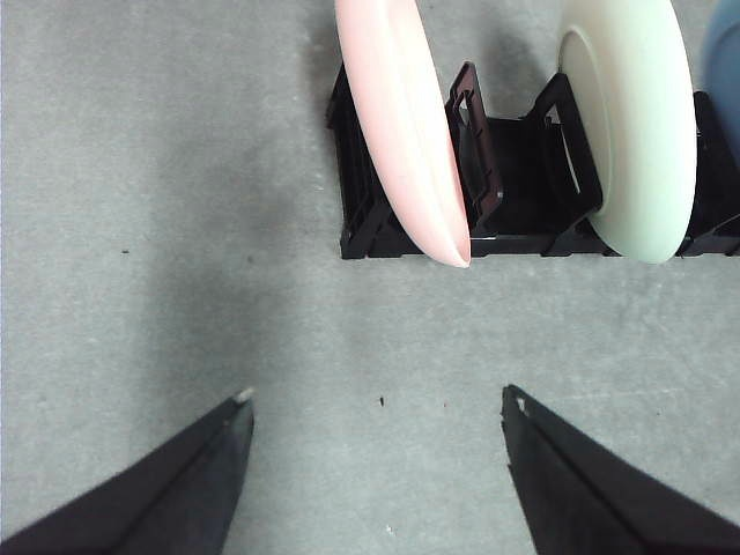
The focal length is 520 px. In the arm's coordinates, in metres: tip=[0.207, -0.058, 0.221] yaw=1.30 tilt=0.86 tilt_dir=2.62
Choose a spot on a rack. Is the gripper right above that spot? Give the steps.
Rack: at (519, 220)
Going straight down, the gripper lands at: (285, 485)
Gap right in the picture ≈ 0.158 m
Gap up in the picture ≈ 0.185 m
Picture right, in the arm's axes = (cos(yaw), sin(yaw)) = (cos(1.30), sin(1.30)) = (0.267, 0.964)
Picture up, in the arm's axes = (-sin(yaw), cos(yaw)) = (-0.964, 0.267)
Move = gap right · picture right + gap up · picture up = 0.158 · (0.267, 0.964) + 0.185 · (-0.964, 0.267) = (-0.136, 0.202) m
Target = tip + move = (0.207, -0.058) + (-0.136, 0.202) = (0.071, 0.144) m
Distance to move = √((-0.136)² + 0.202²) = 0.244 m
Lined up (within 0.02 m)? 0.244 ≥ 0.02, so no
